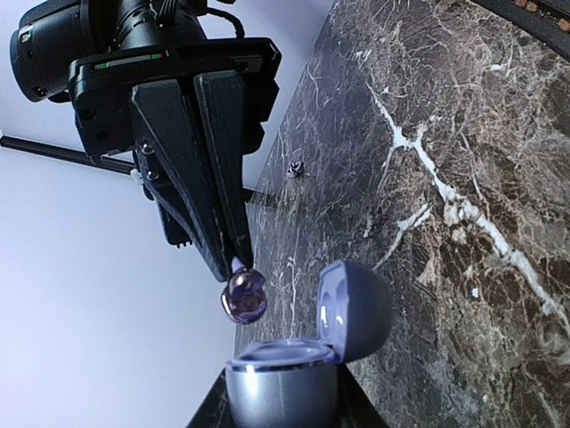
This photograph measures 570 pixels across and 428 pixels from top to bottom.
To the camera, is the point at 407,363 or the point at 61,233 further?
the point at 61,233

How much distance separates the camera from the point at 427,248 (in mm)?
155

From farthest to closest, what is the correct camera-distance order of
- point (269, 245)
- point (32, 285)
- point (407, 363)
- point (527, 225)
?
point (32, 285) > point (269, 245) > point (407, 363) > point (527, 225)

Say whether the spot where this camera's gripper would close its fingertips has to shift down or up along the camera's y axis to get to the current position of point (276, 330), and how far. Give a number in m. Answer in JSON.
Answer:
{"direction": "down", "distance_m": 0.096}

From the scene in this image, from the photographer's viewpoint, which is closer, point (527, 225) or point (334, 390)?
point (334, 390)

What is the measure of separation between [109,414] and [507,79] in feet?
2.519

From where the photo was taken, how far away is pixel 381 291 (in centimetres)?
6.8

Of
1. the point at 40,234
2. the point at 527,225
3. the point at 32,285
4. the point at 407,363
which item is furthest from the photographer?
the point at 40,234

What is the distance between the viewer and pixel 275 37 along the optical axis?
0.583 meters

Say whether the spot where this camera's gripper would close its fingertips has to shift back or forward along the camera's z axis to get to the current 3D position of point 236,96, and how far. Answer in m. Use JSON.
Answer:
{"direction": "forward", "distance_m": 0.020}

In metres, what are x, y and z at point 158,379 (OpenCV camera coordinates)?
(-0.261, 0.357, 0.566)

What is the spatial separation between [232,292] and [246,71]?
0.101m

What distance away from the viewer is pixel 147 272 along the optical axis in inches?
28.07

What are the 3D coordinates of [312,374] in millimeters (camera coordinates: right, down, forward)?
(7, 33, 58)

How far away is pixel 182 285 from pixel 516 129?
73.7 centimetres

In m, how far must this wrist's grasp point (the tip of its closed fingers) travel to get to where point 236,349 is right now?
0.593

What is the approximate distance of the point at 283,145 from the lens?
599 mm

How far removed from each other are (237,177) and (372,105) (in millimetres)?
194

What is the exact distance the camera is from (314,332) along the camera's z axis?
270 millimetres

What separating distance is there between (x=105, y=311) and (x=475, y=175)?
0.741 metres

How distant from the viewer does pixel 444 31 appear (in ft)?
0.527

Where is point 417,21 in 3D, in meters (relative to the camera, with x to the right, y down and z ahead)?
(0.113, -0.156, 0.195)

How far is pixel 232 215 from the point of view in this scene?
0.354 feet

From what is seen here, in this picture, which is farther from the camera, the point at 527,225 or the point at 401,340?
the point at 401,340

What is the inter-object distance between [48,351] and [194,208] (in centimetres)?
70.4

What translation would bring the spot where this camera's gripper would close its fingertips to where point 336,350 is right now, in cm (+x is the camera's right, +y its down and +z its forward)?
(1.1, -2.3, -2.9)

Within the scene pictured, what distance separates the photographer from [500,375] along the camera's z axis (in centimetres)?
8.8
